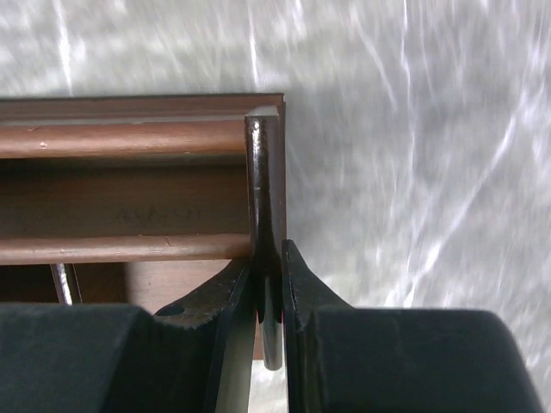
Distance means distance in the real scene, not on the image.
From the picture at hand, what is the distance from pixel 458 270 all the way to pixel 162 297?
22.9 cm

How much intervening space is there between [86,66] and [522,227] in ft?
1.055

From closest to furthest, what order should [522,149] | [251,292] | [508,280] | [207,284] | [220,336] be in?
[220,336] < [207,284] < [251,292] < [522,149] < [508,280]

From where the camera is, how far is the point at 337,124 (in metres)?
0.224

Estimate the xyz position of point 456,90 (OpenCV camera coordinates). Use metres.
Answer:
(0.114, -0.075, 0.219)

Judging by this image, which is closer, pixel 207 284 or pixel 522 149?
pixel 207 284

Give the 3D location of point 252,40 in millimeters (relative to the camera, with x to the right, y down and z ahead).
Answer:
(-18, -101, 207)

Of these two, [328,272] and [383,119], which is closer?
[383,119]

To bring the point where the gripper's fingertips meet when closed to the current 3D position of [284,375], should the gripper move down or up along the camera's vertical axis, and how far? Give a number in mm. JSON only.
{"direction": "down", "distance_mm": 127}

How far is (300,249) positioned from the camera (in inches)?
9.88

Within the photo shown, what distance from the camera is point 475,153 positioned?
9.16 inches

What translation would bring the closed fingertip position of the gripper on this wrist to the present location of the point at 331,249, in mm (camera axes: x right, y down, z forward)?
(42, 15, 102)

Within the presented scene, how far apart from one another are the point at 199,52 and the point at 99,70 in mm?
64

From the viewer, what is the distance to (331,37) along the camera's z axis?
208 millimetres

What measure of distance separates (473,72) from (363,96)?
0.072 m

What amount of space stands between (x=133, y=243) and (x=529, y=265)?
28.4 cm

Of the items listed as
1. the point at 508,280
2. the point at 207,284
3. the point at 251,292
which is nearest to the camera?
the point at 207,284

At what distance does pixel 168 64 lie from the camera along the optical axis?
0.210 m

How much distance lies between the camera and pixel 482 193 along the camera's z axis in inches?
9.50

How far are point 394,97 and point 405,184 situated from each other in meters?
0.060

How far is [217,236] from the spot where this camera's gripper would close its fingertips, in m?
0.032

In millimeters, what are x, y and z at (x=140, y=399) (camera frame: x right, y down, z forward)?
(-16, 22, 37)

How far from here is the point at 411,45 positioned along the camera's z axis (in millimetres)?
210

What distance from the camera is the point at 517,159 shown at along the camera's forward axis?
0.770 feet

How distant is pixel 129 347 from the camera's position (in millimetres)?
34

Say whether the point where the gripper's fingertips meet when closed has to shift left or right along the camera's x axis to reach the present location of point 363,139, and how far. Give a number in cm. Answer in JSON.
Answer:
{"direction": "right", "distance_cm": 6.0}
